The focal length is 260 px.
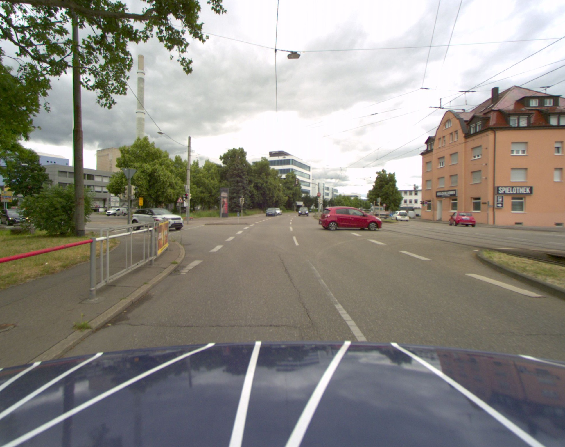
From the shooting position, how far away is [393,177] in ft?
249

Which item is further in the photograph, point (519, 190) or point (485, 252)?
point (519, 190)

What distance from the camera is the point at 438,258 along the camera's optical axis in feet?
28.9

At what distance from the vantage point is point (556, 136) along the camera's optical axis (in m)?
34.4

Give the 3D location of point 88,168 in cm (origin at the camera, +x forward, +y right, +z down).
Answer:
(7004, -5580, -1565)

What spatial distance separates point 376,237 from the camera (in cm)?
1478

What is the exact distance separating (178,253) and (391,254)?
7.64 meters

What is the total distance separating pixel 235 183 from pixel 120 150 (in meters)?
20.3

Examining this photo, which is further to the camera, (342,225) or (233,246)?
(342,225)

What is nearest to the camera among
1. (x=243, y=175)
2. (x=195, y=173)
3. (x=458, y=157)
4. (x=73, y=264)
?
(x=73, y=264)

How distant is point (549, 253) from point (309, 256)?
918 centimetres

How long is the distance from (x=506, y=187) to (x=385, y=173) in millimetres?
44806

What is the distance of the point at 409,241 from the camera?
12919mm

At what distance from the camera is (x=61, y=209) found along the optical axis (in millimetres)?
12045

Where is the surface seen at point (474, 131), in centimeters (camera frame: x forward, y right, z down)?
(3747, 2539, -1242)

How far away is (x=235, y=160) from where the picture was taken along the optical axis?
58.7 m

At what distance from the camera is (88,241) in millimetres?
10779

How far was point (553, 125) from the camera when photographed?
113 ft

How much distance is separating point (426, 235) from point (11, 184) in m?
61.0

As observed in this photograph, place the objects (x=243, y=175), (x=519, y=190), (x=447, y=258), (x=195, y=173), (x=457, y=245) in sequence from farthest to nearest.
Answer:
(x=195, y=173) > (x=243, y=175) > (x=519, y=190) > (x=457, y=245) > (x=447, y=258)

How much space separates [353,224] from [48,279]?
47.8 feet

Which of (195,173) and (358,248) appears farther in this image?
(195,173)

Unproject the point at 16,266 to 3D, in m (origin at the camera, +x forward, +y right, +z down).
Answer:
(6.08, -6.68, 1.07)
